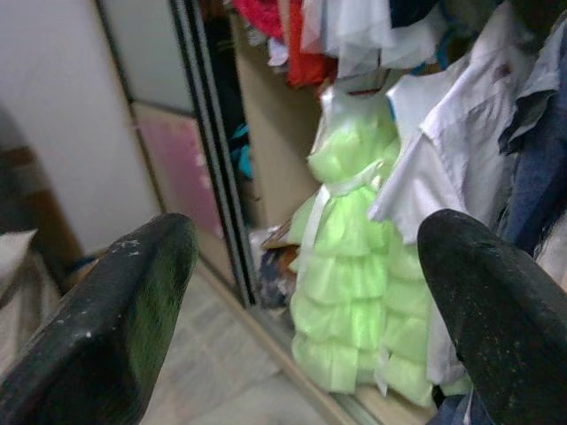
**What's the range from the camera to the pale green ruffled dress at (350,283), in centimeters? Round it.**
74 cm

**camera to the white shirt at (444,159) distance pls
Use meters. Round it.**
0.50 m

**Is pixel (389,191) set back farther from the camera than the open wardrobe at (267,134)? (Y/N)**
N

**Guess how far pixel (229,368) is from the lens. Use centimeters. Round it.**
107 cm

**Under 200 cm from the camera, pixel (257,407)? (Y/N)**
Y

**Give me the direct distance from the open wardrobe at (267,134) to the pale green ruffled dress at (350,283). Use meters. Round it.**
0.46 m

